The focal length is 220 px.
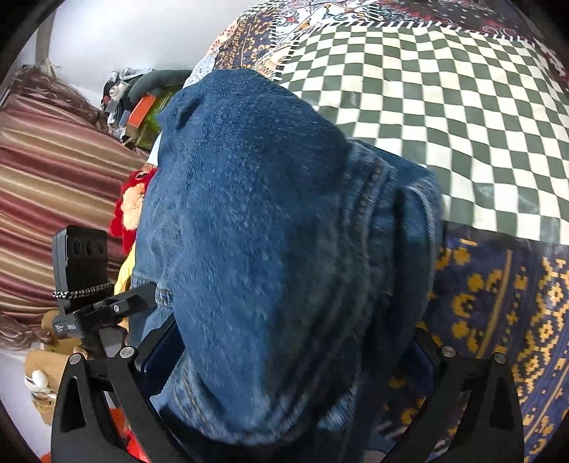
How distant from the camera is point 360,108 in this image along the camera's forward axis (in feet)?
0.404

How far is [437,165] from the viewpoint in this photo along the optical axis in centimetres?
9.5

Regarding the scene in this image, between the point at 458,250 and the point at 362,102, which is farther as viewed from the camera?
the point at 362,102

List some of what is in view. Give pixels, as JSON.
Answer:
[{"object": "striped curtain", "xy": [45, 185]}, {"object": "jeans", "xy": [255, 227]}]

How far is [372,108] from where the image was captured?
119mm

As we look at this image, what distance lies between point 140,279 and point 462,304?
0.778ft

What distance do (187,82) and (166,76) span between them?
109.6 centimetres

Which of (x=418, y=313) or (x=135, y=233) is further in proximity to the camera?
(x=135, y=233)

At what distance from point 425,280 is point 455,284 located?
0.037 m

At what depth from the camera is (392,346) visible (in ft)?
0.239

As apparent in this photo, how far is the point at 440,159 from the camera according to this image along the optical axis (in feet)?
0.309

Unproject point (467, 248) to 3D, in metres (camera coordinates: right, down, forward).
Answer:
(0.091, 0.005, 0.082)

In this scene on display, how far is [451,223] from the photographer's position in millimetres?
89

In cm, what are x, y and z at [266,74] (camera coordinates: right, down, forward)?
(-1.9, -16.0, 16.8)

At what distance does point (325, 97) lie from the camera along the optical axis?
0.439ft

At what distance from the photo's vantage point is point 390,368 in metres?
0.074

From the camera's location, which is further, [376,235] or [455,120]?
[455,120]

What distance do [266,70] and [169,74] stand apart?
151.9cm
